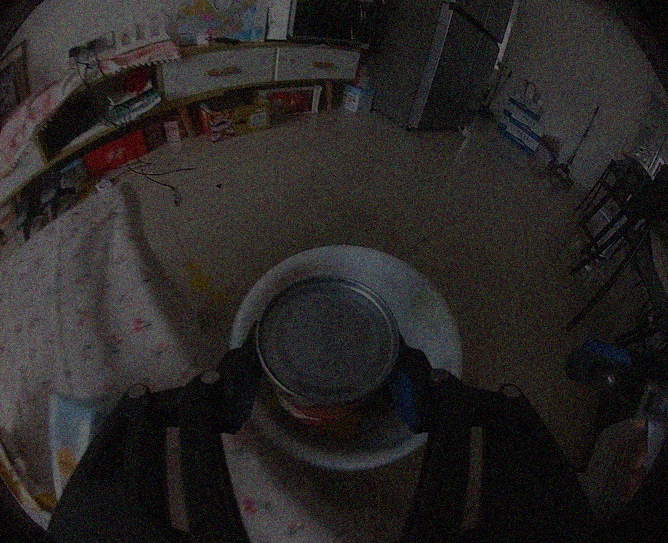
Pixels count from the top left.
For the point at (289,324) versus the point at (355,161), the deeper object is the point at (355,161).
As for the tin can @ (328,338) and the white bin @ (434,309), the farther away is the white bin.
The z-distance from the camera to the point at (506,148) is 1.616 meters.
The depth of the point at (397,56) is 0.999 meters.
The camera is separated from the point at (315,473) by 0.339 meters.
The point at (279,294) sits 0.098 meters from the camera.
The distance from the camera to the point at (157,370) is 0.143 meters.
